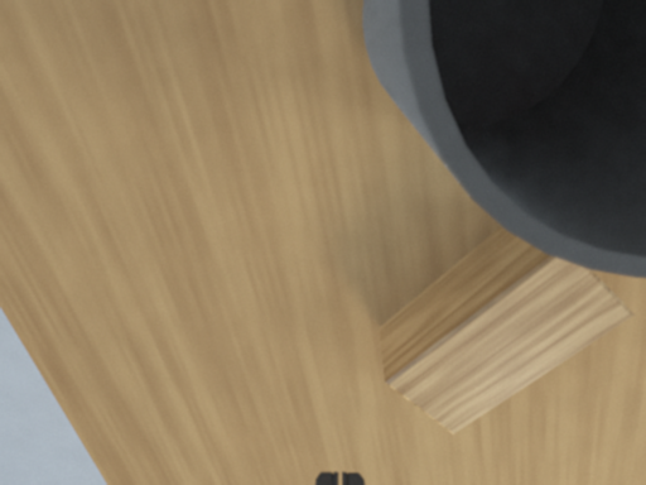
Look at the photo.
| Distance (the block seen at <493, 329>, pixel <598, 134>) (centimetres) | 6.8 |
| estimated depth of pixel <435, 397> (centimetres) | 15.5 |
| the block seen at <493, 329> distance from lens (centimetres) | 14.1 |
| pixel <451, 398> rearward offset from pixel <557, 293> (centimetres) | 2.0 |
